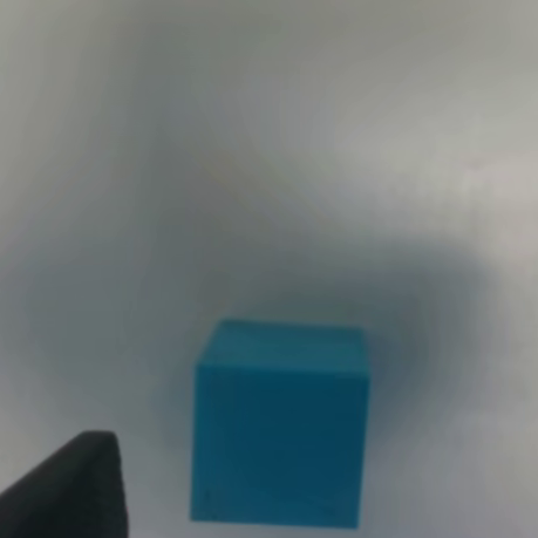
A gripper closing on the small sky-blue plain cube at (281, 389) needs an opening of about four centimetres.
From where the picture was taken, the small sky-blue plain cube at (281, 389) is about sixteen centimetres away.
